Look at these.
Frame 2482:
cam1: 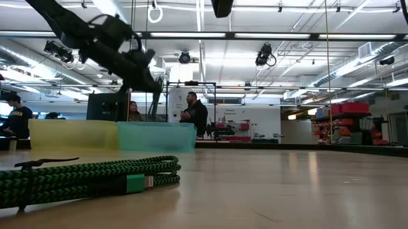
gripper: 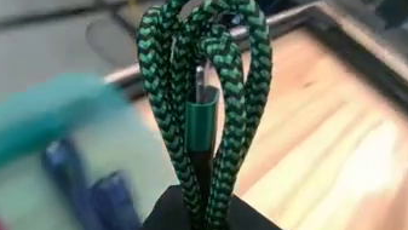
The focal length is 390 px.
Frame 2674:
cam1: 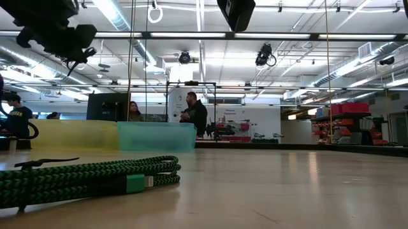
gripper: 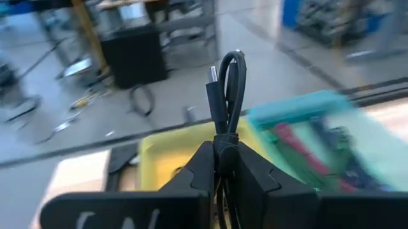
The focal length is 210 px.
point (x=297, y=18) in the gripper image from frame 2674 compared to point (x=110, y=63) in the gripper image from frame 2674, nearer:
point (x=110, y=63) in the gripper image from frame 2674
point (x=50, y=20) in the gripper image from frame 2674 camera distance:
2.466 m
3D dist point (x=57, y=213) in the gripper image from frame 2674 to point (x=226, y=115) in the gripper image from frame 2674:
0.077 m
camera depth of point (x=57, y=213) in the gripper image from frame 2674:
0.036 m
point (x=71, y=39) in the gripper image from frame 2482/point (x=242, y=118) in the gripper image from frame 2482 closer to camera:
point (x=242, y=118) in the gripper image from frame 2482
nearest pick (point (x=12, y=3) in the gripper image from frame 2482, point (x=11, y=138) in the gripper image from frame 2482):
point (x=11, y=138) in the gripper image from frame 2482
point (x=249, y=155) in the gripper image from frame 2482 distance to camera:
0.396 m
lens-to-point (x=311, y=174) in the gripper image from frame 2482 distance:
0.420 m
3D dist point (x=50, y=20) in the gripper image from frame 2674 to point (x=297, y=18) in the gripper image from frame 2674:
3.362 m
